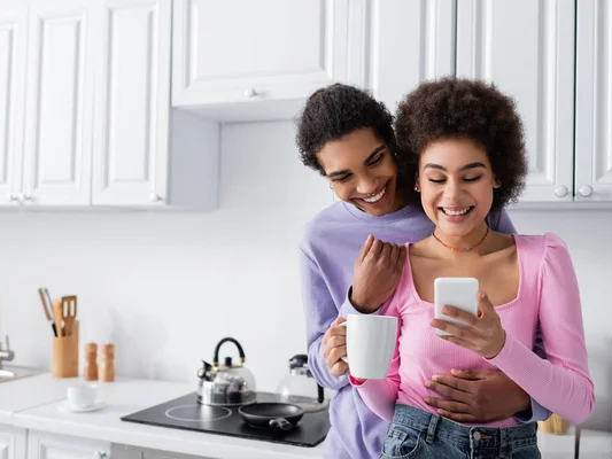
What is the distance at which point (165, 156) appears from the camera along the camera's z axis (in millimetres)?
2107

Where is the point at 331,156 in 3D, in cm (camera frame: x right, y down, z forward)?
(5, -14, 122)

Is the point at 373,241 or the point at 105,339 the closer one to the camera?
the point at 373,241

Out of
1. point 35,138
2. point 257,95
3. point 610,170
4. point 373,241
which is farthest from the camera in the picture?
point 35,138

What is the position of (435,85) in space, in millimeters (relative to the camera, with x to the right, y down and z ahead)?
(225, -250, 1133)

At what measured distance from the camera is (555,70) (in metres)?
1.67

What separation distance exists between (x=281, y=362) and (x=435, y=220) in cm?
137

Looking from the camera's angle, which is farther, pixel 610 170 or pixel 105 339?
pixel 105 339

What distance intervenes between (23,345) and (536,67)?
7.57 ft

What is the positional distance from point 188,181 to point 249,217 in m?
0.27

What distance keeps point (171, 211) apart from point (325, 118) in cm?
141

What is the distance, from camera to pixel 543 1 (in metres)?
1.69

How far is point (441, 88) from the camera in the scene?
1.11 meters

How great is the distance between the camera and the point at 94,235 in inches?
105

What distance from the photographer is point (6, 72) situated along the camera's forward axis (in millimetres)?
2415

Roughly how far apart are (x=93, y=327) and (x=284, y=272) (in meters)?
0.87

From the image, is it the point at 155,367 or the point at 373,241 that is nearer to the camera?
the point at 373,241

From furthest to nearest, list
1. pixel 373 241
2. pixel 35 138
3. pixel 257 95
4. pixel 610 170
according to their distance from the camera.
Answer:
pixel 35 138
pixel 257 95
pixel 610 170
pixel 373 241

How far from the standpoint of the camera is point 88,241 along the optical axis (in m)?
2.68

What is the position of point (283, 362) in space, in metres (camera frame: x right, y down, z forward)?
(-0.08, 0.47, 2.33)

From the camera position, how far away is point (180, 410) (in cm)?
204

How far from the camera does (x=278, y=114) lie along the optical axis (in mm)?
2217

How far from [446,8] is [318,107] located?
2.39 ft
